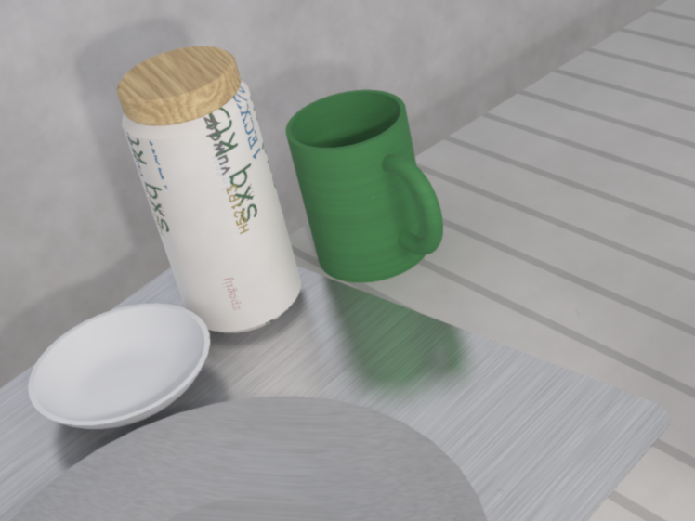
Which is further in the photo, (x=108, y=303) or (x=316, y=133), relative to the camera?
(x=108, y=303)

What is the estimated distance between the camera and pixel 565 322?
2.035 feet

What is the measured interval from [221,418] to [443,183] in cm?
25.2

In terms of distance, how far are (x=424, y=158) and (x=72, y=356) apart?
273mm

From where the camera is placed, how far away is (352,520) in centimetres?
52.8

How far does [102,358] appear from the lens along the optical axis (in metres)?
0.666

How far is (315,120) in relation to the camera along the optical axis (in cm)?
69.1

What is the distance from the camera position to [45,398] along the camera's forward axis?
2.064 ft

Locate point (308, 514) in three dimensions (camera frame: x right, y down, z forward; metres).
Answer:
(-0.018, 0.116, 0.537)

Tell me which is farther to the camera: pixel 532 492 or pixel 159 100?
pixel 159 100

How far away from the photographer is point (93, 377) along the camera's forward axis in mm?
655

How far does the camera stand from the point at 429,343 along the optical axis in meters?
0.628

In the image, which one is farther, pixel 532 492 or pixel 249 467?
pixel 249 467

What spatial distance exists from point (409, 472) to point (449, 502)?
29 mm

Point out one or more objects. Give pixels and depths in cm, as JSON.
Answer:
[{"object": "bowl", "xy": [120, 366], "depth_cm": 65.8}, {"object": "jar", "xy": [210, 187], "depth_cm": 60.9}, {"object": "mug", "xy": [363, 186], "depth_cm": 64.9}]

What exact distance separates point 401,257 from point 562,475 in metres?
0.191

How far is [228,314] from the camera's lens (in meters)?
0.655

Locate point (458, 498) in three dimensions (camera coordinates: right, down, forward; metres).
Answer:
(0.048, 0.102, 0.506)
